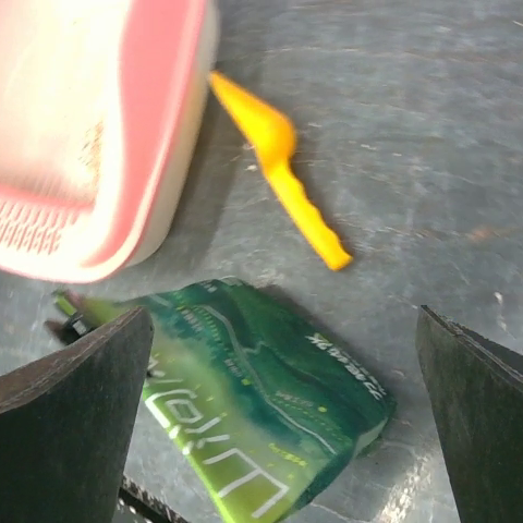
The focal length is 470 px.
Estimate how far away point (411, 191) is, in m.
0.437
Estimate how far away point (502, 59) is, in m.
0.426
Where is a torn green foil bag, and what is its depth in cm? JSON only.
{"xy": [269, 408], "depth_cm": 30.4}
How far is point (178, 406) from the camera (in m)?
0.268
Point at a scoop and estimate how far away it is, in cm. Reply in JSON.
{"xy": [266, 128], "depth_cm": 42.9}
